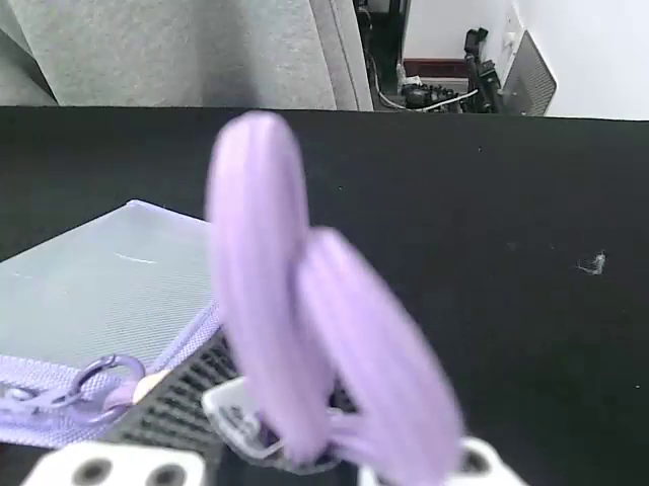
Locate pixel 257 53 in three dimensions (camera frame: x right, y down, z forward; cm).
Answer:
(-6.0, -17.5, 44.5)

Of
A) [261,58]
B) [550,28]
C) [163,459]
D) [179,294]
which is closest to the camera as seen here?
[163,459]

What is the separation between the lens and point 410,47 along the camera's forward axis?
3.432ft

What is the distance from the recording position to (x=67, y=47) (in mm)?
428

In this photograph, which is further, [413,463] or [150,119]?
[150,119]

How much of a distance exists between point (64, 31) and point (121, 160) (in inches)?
5.46

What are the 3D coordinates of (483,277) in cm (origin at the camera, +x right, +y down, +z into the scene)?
(10.7, 2.8, 30.2)

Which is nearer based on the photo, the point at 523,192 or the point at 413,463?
the point at 413,463

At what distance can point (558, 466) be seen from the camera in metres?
0.235

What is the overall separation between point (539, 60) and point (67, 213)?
76.5cm

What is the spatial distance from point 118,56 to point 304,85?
17.8cm

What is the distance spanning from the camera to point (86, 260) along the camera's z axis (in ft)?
1.082

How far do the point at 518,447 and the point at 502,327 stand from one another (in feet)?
0.222

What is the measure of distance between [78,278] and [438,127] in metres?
0.300

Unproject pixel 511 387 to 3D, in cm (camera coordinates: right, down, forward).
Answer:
(10.8, 8.6, 26.0)

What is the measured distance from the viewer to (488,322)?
0.283 m

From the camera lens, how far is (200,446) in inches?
3.10

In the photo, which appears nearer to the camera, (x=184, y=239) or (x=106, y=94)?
(x=184, y=239)

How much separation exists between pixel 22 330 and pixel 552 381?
32.6 centimetres

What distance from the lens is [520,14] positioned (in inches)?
33.33

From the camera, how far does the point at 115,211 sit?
13.99 inches

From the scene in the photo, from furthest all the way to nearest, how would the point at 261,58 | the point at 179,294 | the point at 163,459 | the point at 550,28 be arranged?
the point at 550,28
the point at 261,58
the point at 179,294
the point at 163,459

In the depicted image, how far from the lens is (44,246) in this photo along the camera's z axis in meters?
0.340
